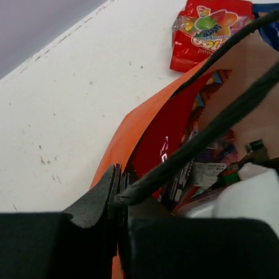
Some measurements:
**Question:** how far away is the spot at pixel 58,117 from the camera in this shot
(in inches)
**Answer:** 19in

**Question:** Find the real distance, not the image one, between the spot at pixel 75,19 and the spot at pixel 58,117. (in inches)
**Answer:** 10in

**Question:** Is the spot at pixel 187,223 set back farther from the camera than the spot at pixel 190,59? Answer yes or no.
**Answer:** no

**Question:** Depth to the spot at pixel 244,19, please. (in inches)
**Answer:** 17in

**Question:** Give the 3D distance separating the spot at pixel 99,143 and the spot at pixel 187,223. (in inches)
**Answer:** 17in

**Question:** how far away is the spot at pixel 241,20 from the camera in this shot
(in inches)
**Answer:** 17in

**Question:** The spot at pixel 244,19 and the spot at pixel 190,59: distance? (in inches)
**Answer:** 5in

